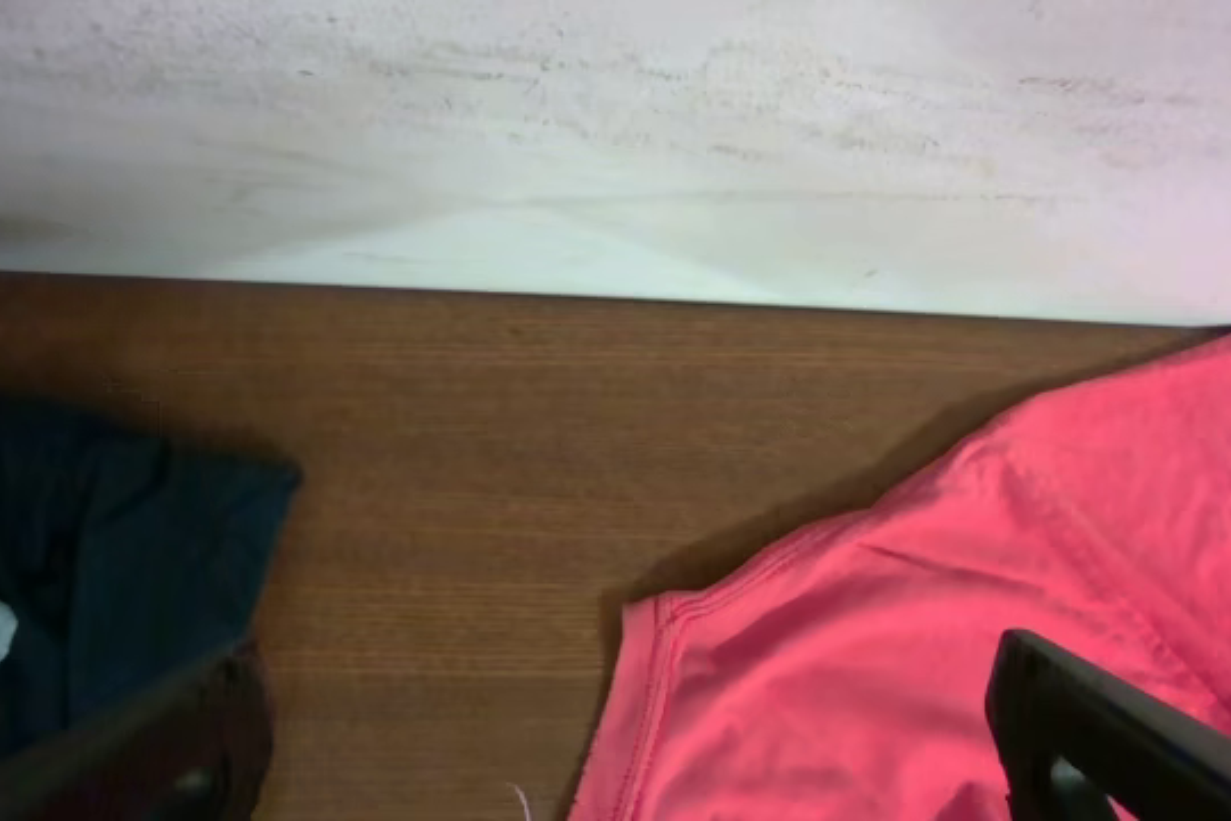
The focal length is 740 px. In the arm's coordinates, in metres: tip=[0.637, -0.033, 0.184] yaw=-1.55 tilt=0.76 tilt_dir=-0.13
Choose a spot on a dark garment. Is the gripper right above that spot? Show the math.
Dark garment: pixel (103, 525)
Spot straight below the gripper: (558, 648)
Error right in the image ≈ -0.138 m
Error up in the image ≈ 0.034 m
Image right, in the arm's axes = (cos(yaw), sin(yaw)) = (cos(-1.55), sin(-1.55)) = (0.021, -1.000)
Image up, in the arm's axes = (-sin(yaw), cos(yaw)) = (1.000, 0.021)
Move = error right * image right + error up * image up = -0.138 * (0.021, -1.000) + 0.034 * (1.000, 0.021) = (0.031, 0.139) m
Goal = tip + move = (0.637, -0.033) + (0.031, 0.139) = (0.668, 0.106) m
Length of the move = sqrt(0.031^2 + 0.139^2) = 0.142 m
Lined up (within 0.02 m)? 0.142 >= 0.02, so no
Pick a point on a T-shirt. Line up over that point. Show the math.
T-shirt: pixel (1131, 523)
Spot straight below the gripper: (558, 648)
Error right in the image ≈ 0.242 m
Error up in the image ≈ 0.051 m
Image right, in the arm's axes = (cos(yaw), sin(yaw)) = (cos(-1.55), sin(-1.55)) = (0.021, -1.000)
Image up, in the arm's axes = (-sin(yaw), cos(yaw)) = (1.000, 0.021)
Move = error right * image right + error up * image up = 0.242 * (0.021, -1.000) + 0.051 * (1.000, 0.021) = (0.056, -0.241) m
Goal = tip + move = (0.637, -0.033) + (0.056, -0.241) = (0.693, -0.274) m
Length of the move = sqrt(0.056^2 + (-0.241)^2) = 0.247 m
Lined up already (within 0.02 m)? 0.247 >= 0.02, so no
